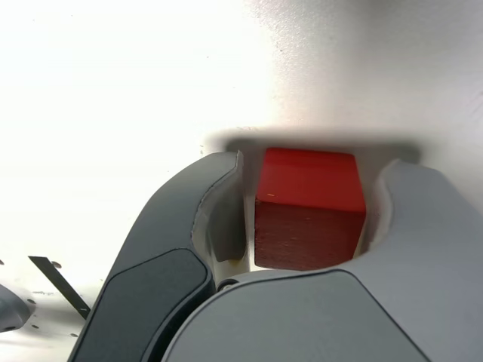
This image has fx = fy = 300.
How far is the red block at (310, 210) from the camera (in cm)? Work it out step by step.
Physical size: about 4.0 cm
Edge pixels: (255, 206), (365, 214)
Apparent size = sqrt((365 - 255)^2 + (214 - 206)^2) = 110 px
Depth = focal length * physical size / apparent size = 300 * 4.0 / 110 = 10.9 cm
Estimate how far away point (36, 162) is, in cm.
17.7
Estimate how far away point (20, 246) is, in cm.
24.1
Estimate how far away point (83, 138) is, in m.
0.159
